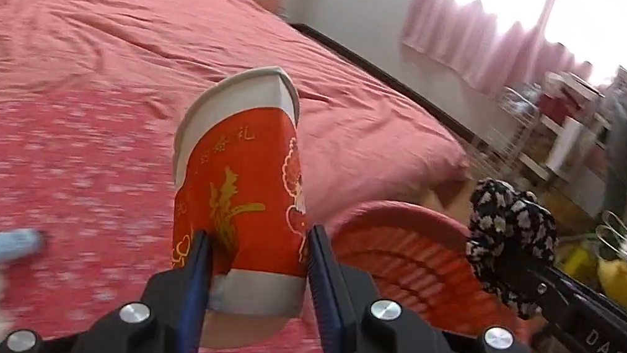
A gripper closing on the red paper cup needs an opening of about 0.045 m.
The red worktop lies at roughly 0.329 m from the camera.
